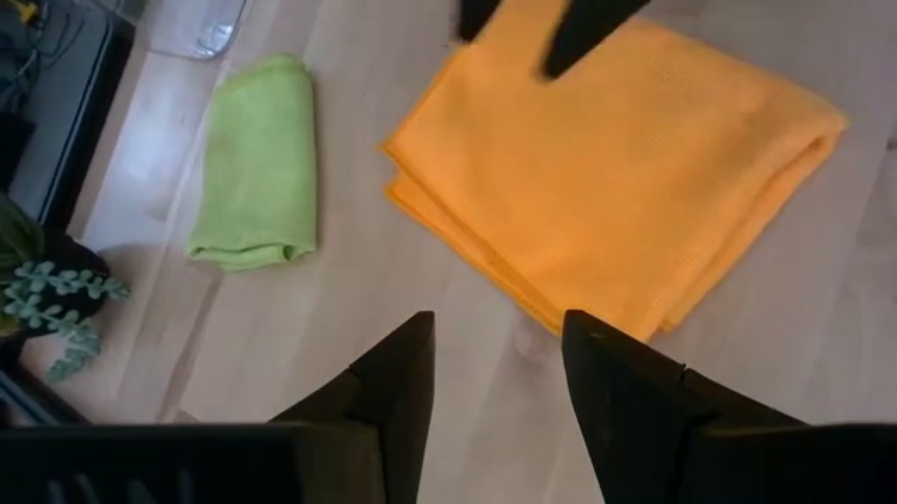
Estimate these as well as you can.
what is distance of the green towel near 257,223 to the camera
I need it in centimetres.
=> 32.7
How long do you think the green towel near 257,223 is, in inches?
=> 6.2
